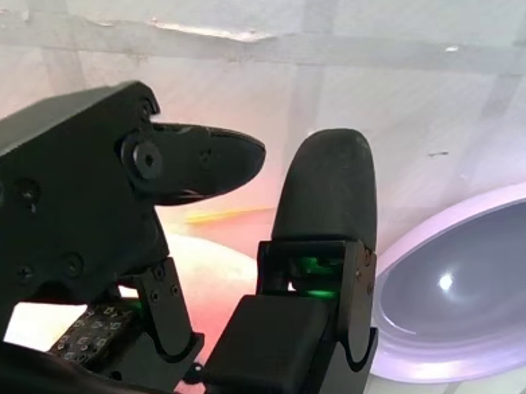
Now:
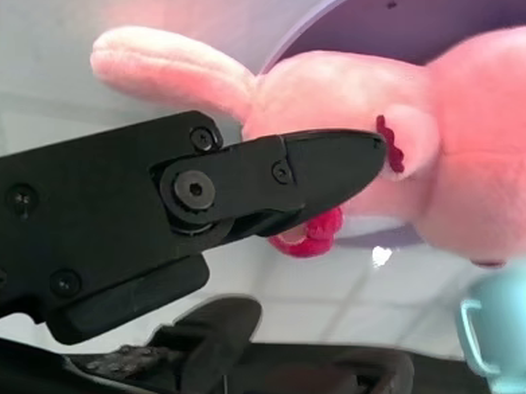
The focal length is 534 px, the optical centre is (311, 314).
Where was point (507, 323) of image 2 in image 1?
out of view
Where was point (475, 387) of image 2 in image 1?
out of view
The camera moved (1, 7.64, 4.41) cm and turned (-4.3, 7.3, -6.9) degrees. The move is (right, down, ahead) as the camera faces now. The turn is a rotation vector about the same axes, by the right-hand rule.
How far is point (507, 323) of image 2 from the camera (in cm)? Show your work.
Same point in image 1: out of view, so can't triangulate
Depth by eye ≈ 45.0 cm
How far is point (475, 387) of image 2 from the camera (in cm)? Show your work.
Same point in image 1: out of view, so can't triangulate
Depth by eye ≈ 108.9 cm
